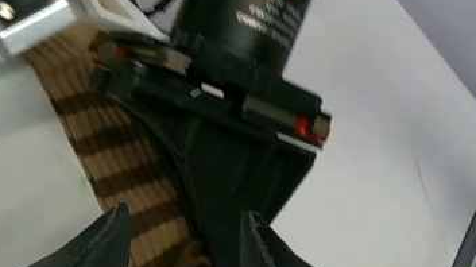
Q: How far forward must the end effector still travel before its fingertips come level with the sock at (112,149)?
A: Roughly 4.0 in ahead of the tips.
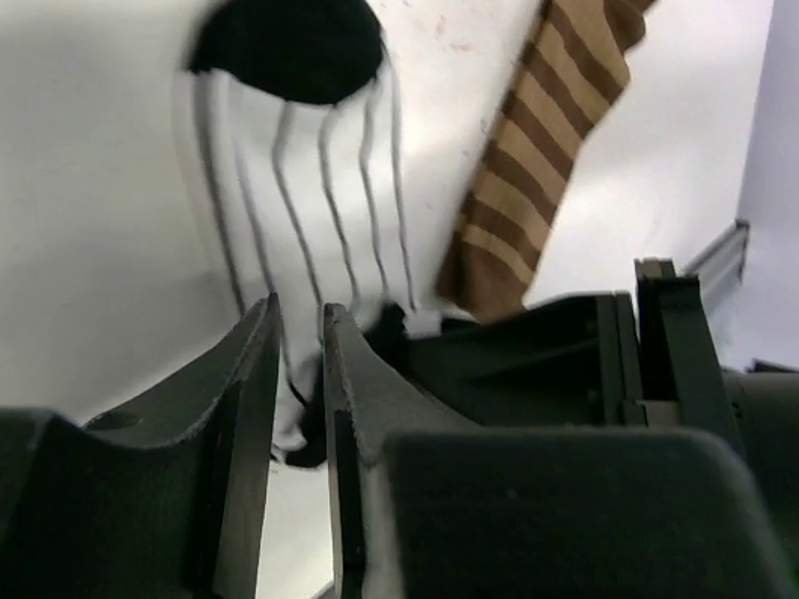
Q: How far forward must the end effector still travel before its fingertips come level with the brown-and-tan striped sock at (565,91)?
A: Roughly 6.3 in ahead of the tips.
